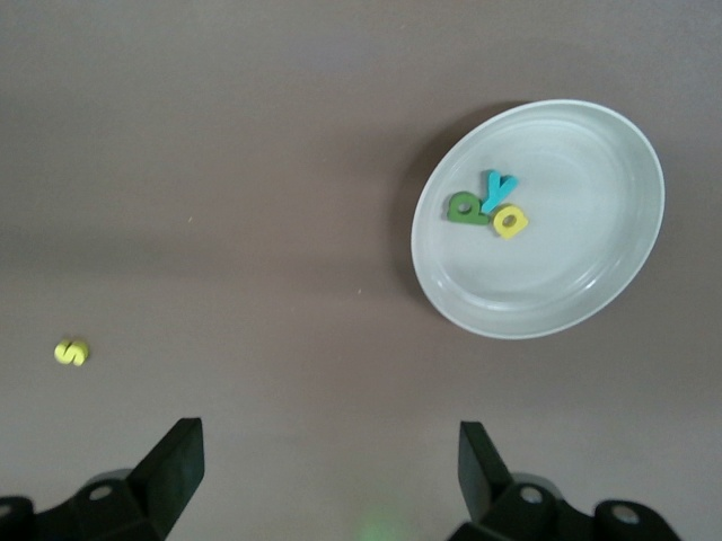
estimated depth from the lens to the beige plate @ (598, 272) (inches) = 14.8
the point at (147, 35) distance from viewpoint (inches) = 11.4
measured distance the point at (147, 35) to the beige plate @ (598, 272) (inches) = 15.5
